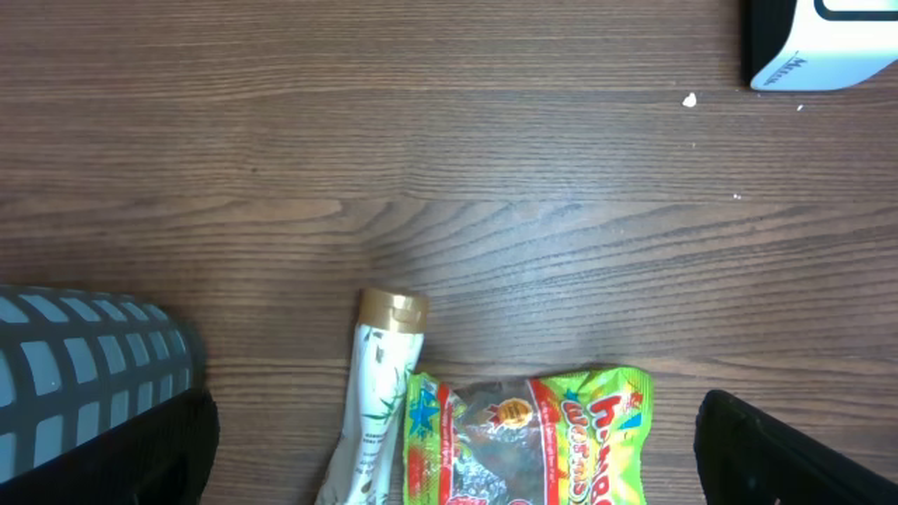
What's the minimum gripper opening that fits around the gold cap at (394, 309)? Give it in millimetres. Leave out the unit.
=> 27
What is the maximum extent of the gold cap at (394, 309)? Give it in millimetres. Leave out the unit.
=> 44
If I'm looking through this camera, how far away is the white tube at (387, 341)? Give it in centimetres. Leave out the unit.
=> 29.9
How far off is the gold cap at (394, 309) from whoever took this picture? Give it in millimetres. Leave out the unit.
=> 303
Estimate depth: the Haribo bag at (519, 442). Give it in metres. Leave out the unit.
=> 0.306
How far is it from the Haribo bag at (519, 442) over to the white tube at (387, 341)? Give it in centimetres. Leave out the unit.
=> 11.2
